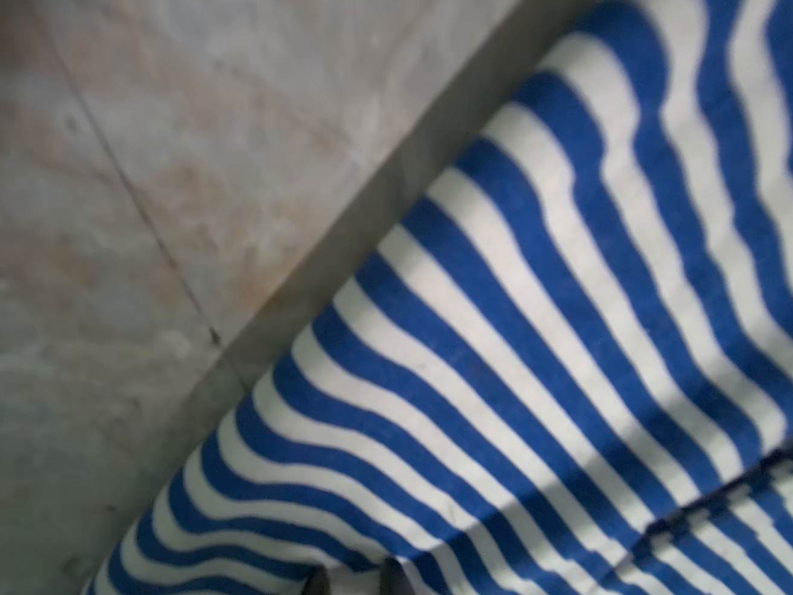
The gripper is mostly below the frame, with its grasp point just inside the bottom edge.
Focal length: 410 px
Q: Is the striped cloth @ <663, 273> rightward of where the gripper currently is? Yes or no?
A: yes
